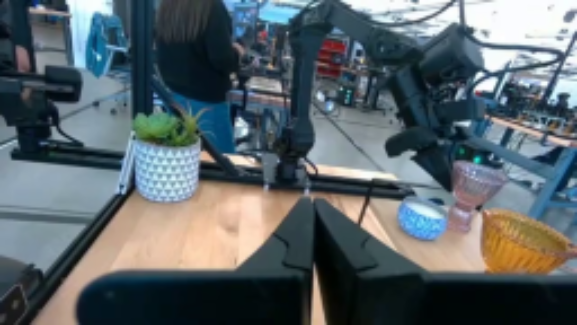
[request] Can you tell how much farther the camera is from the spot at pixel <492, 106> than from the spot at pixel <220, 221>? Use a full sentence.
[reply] The camera's distance to the spot at pixel <492, 106> is greater than its distance to the spot at pixel <220, 221> by 2917 mm.
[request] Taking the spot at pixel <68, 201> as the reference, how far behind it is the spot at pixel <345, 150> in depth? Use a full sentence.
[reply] Taking the spot at pixel <68, 201> as the reference, the spot at pixel <345, 150> is farther away by 1887 mm.
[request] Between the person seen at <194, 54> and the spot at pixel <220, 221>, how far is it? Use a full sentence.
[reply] As the crow flies, the spot at pixel <220, 221> to the person seen at <194, 54> is 973 mm.
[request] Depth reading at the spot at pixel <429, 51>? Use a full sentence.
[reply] In camera coordinates, the spot at pixel <429, 51> has a depth of 435 mm.
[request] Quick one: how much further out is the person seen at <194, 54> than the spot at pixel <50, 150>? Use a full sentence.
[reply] Along the optical axis, the person seen at <194, 54> is offset behind the spot at pixel <50, 150> by 610 mm.
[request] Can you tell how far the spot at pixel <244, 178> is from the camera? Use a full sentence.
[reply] The distance from the camera to the spot at pixel <244, 178> is 750 mm.
